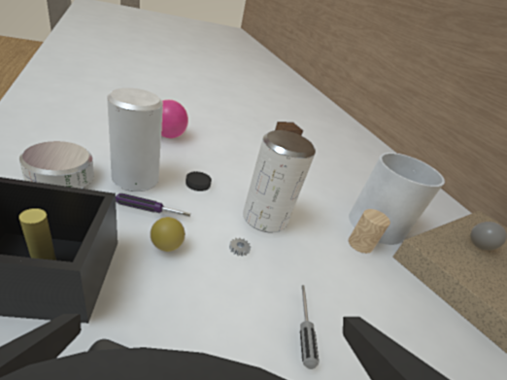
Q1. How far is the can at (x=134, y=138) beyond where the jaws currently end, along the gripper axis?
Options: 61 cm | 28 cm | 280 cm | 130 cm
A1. 28 cm

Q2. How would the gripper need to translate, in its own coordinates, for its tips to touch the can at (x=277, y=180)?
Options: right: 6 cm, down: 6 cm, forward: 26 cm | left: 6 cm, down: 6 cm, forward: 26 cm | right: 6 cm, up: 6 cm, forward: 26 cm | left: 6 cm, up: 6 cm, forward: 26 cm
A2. right: 6 cm, up: 6 cm, forward: 26 cm

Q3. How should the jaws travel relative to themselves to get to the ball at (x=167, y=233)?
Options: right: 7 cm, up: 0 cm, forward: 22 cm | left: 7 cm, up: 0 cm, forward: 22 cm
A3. left: 7 cm, up: 0 cm, forward: 22 cm

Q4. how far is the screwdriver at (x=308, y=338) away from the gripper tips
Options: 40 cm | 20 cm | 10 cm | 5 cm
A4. 20 cm

